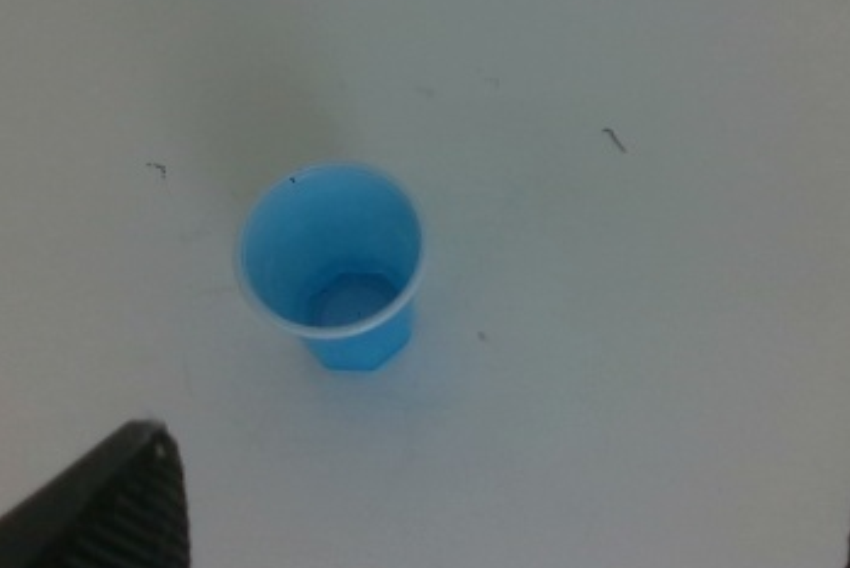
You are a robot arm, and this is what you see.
How far is it, along the gripper's heading, from the fingertips to the cup? (in inches) Round it.
12 inches along the approach axis.
Relative to the hand, does the cup fall on the left or right?
I'm going with left.
